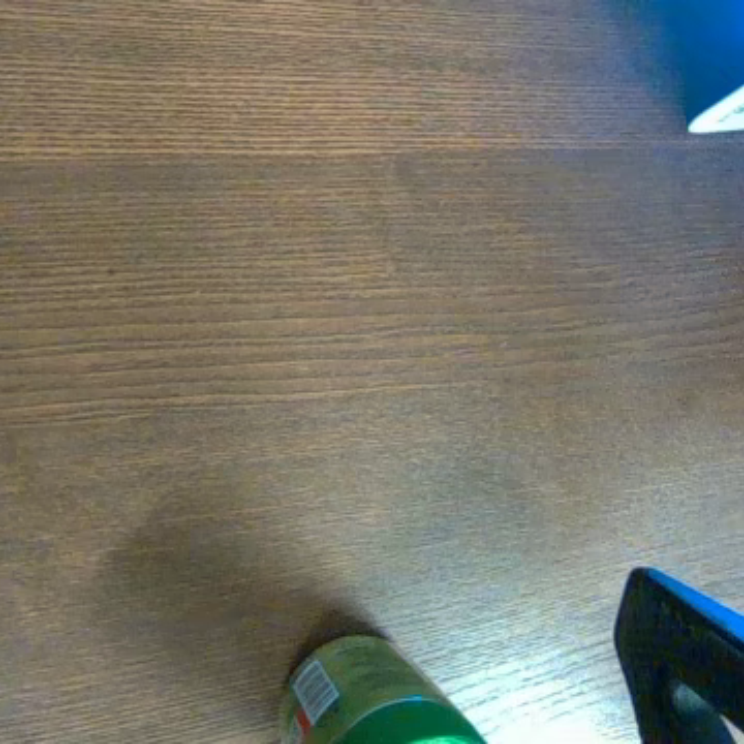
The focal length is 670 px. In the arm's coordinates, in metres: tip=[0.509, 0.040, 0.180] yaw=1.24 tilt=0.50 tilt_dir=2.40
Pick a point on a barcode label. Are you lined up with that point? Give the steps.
Barcode label: at (315, 691)
Going straight down, the gripper lands at: (190, 455)
Offset right in the picture ~ 0.048 m
Offset up in the picture ~ -0.091 m
Picture right, in the arm's axes = (cos(yaw), sin(yaw)) = (cos(1.24), sin(1.24)) = (0.325, 0.946)
Picture up, in the arm's axes = (-sin(yaw), cos(yaw)) = (-0.946, 0.325)
Move = offset right * picture right + offset up * picture up = 0.048 * (0.325, 0.946) + (-0.091) * (-0.946, 0.325) = (0.102, 0.016) m
New position = tip + move = (0.509, 0.040) + (0.102, 0.016) = (0.611, 0.056) m
Length of the move = sqrt(0.102**2 + 0.016**2) = 0.103 m
Lined up (within 0.02 m)? 0.103 >= 0.02, so no
